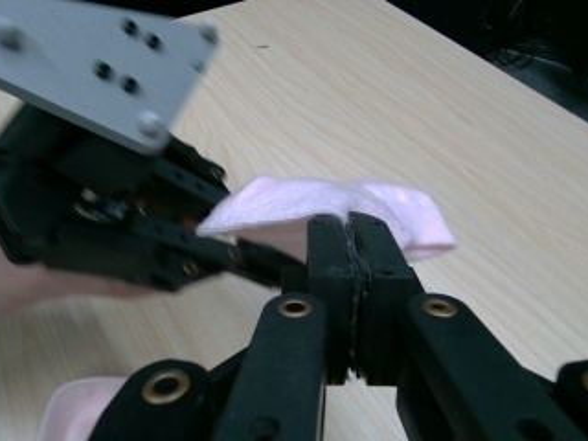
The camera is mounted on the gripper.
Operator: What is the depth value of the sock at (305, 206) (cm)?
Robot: Approximately 14.3 centimetres.
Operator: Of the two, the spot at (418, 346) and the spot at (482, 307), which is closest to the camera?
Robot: The spot at (418, 346).
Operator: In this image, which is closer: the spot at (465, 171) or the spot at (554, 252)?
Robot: The spot at (554, 252).
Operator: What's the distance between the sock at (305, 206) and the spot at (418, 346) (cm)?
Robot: Approximately 8.3 centimetres.
